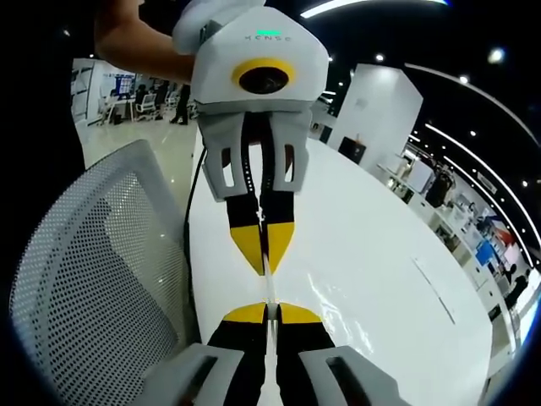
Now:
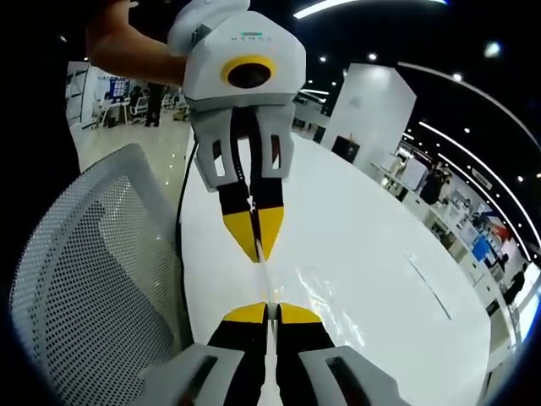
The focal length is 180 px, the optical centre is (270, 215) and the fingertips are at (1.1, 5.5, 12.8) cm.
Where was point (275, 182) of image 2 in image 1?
[287, 195]
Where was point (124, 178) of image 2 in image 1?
[131, 175]
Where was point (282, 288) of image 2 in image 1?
[283, 288]
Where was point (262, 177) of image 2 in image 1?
[273, 190]
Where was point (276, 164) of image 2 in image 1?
[289, 176]
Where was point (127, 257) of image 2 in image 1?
[134, 257]
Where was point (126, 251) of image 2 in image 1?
[133, 251]
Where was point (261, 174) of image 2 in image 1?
[273, 187]
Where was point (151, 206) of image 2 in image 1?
[158, 205]
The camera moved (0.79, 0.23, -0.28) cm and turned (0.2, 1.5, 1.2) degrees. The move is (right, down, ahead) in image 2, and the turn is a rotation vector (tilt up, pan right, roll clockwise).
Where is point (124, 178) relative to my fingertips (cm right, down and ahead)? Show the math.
Same point in image 1: (131, 175)
Lens distortion: too large to triangulate
Estimated depth: about 19.1 cm
Right of the camera: about -20.9 cm
Down from the camera: about -5.3 cm
From the fingertips = (right, down, depth) - fingertips = (-20.9, -5.3, 19.1) - (1.1, 5.5, 12.8) = (-22.0, -10.8, 6.3) cm
Would the fingertips close on that exact spot? no
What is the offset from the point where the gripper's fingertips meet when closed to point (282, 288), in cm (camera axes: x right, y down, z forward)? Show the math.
Same point in image 1: (283, 288)
Lens distortion: small
Corrected for the turn = (283, 288) rotated by (-0.2, -1.5, -1.2) degrees = (280, 288)
Parallax in x = 280 - 282 = -2 px, too small to triangulate
Estimated depth: about 25.5 cm
Right of the camera: about 1.9 cm
Down from the camera: about 11.1 cm
From the fingertips = (right, down, depth) - fingertips = (1.9, 11.1, 25.5) - (1.1, 5.5, 12.8) = (0.8, 5.6, 12.7) cm
Would the fingertips close on that exact spot? no
